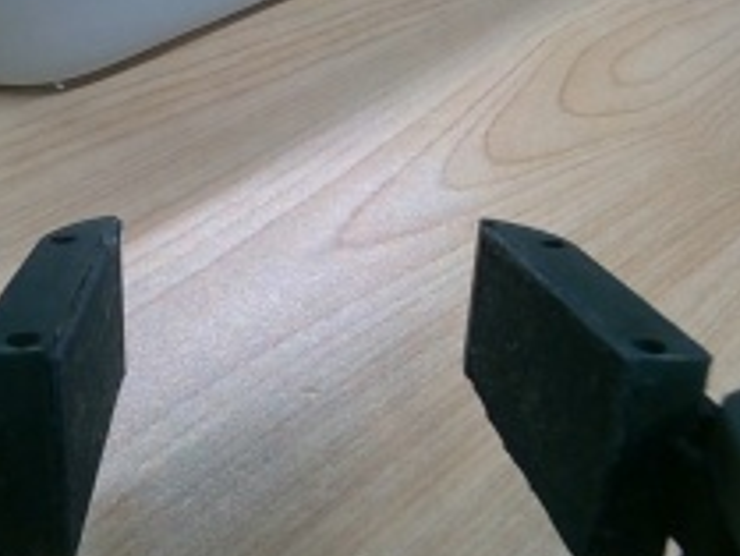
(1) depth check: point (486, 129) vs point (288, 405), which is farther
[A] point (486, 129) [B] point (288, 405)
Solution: [A] point (486, 129)
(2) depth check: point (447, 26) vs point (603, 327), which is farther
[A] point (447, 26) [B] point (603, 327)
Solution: [A] point (447, 26)
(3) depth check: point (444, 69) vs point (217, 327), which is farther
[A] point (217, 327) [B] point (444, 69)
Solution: [B] point (444, 69)
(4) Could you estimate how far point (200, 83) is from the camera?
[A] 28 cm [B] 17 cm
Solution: [B] 17 cm
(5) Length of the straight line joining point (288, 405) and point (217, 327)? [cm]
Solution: 2 cm
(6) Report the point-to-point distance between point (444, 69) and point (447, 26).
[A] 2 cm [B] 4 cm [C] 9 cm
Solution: [A] 2 cm
